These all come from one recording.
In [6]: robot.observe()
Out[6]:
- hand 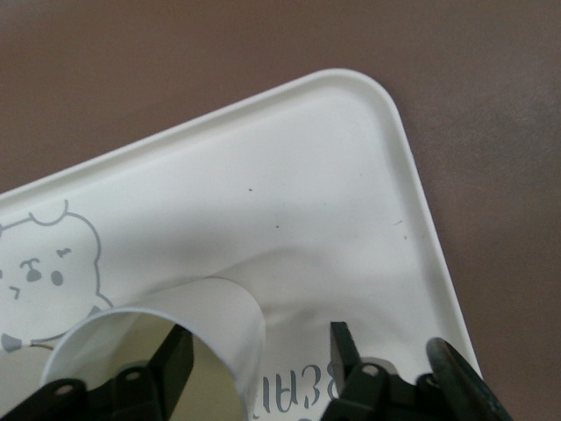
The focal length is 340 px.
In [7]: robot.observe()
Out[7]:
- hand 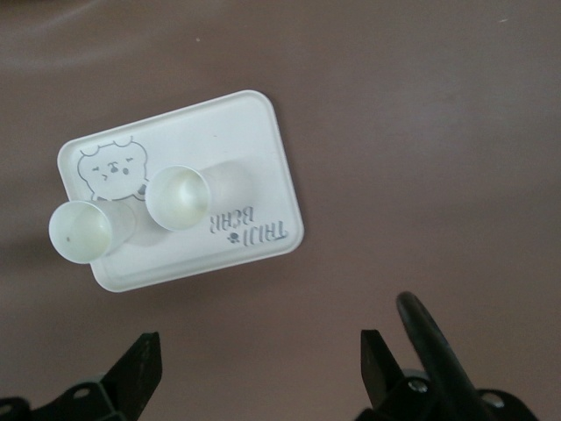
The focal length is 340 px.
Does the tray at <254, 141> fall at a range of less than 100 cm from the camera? Yes
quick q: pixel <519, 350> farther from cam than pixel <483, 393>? Yes
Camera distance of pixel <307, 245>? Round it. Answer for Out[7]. 47 cm
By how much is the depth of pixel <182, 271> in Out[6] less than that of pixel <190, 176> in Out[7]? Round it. 24 cm
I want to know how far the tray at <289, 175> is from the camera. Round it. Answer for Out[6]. 19 cm
